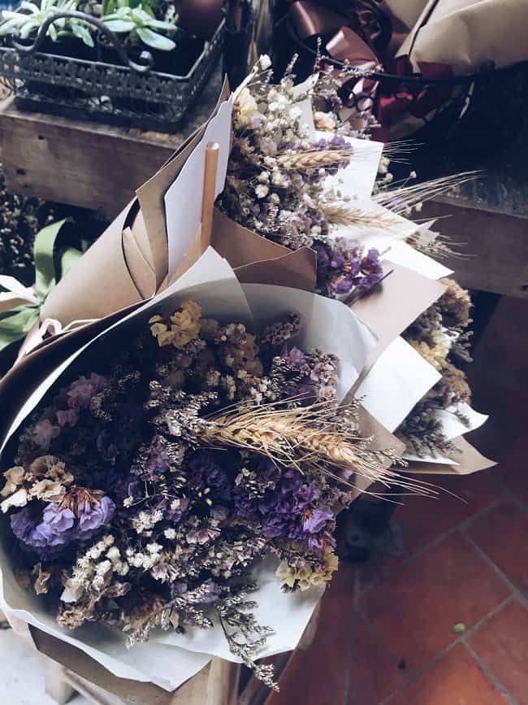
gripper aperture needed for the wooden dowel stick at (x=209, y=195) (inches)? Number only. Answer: 0.3
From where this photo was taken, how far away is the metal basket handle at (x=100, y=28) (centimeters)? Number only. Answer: 87.9
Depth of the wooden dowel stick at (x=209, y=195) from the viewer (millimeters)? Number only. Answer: 717
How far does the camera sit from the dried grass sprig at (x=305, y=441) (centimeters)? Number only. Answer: 69.1
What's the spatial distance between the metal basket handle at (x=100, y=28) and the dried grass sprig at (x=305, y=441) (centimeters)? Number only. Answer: 49.8
